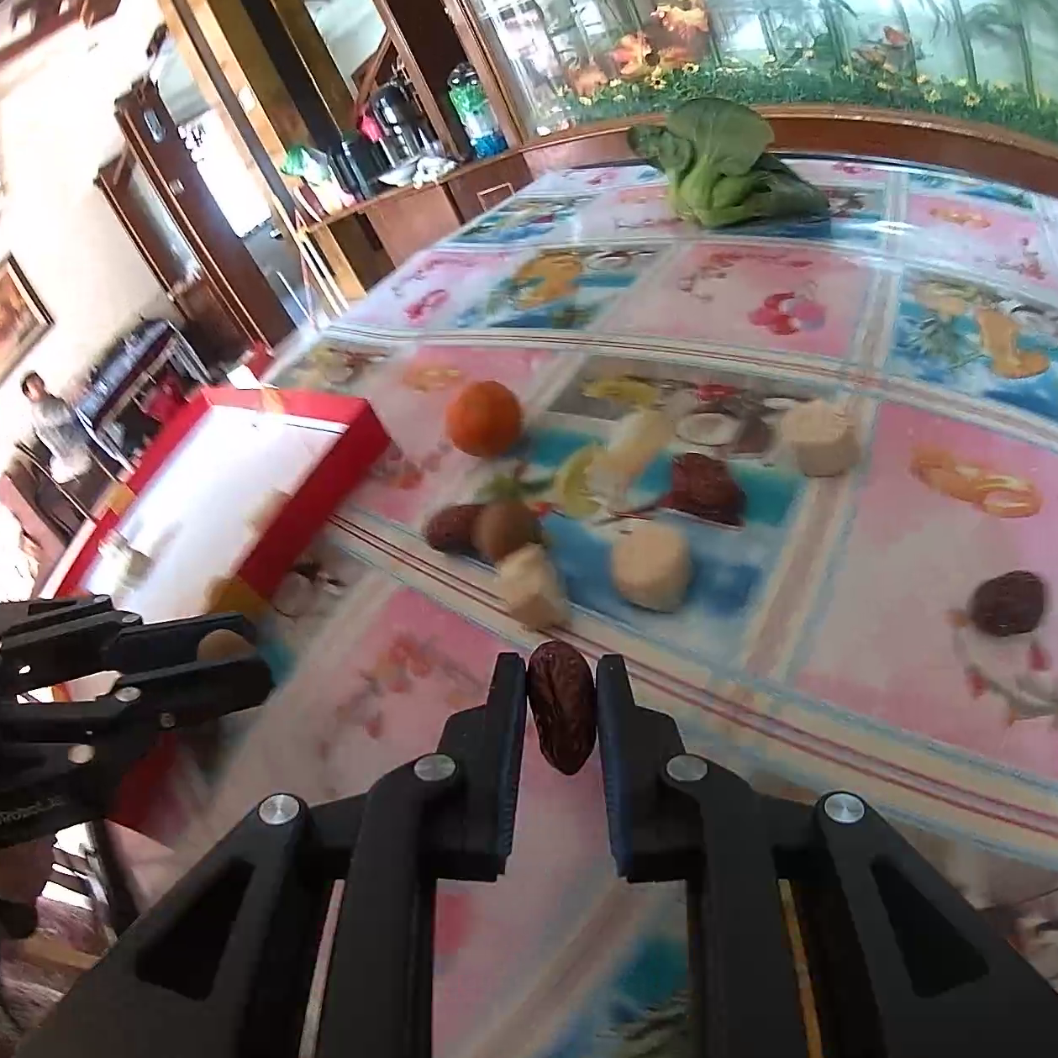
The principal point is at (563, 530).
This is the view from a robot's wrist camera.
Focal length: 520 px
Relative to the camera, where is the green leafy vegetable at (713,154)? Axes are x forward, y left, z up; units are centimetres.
27.6, -10.6, 26.4
